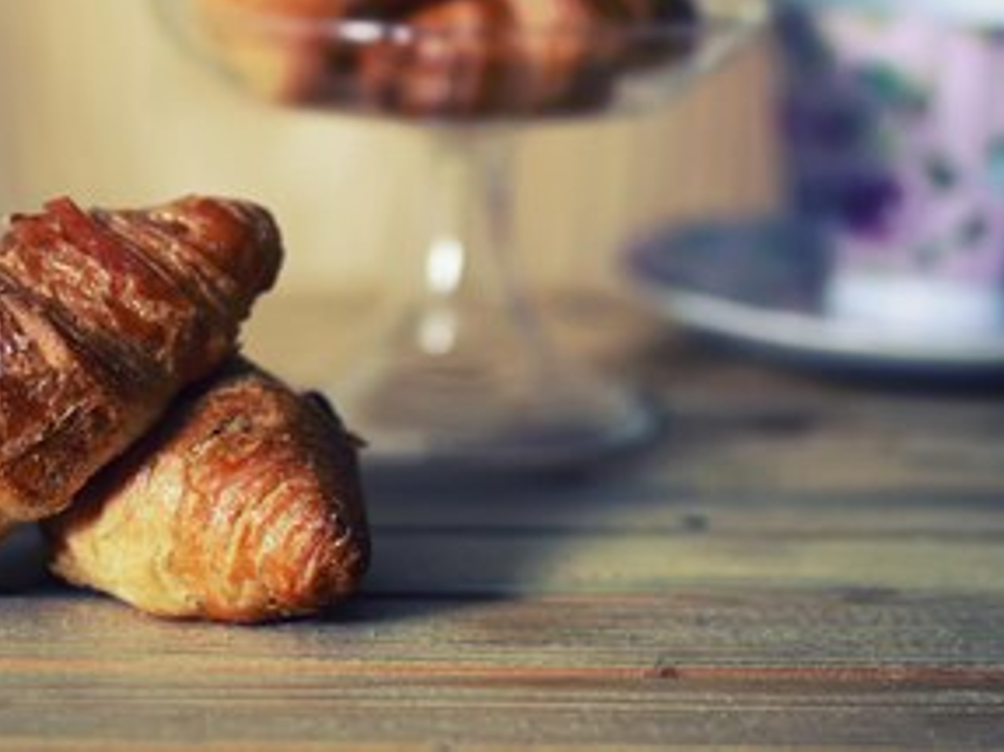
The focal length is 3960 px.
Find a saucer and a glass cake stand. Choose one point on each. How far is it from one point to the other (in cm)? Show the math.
Saucer: at (795, 323), depth ≈ 87.3 cm
Glass cake stand: at (467, 260), depth ≈ 88.6 cm
Gap across the image ≈ 7.3 cm
Depth gap = 88.6 - 87.3 = 1.3 cm
Total distance = sqrt(gap across the image^2 + depth gap^2) = sqrt(7.3^2 + 1.3^2) = 7.4 cm
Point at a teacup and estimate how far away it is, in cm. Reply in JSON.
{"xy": [967, 131], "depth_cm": 89.3}
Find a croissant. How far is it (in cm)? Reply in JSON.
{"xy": [33, 376], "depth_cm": 69.8}
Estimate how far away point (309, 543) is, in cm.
69.4
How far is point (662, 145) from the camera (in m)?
1.041
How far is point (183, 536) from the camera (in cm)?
70.0
